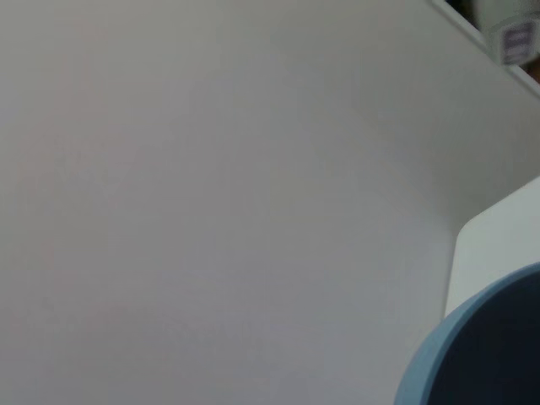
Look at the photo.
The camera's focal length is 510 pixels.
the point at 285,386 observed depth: 49.3 cm
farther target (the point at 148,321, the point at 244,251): the point at 244,251
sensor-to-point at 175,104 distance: 54.7 cm
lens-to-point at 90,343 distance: 41.5 cm
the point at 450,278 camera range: 69.4 cm
